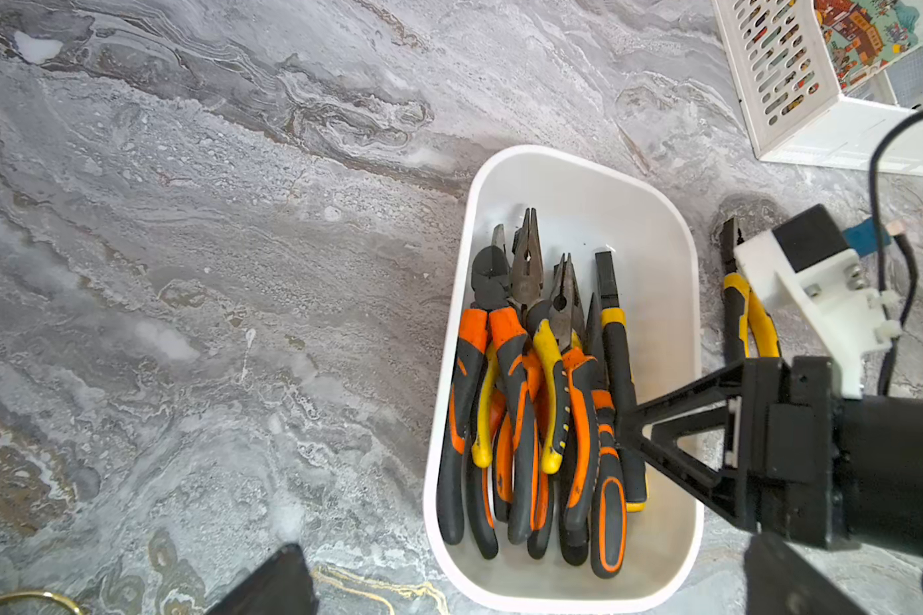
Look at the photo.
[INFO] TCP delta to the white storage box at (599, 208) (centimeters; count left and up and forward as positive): (-5.0, +0.2, +24.4)
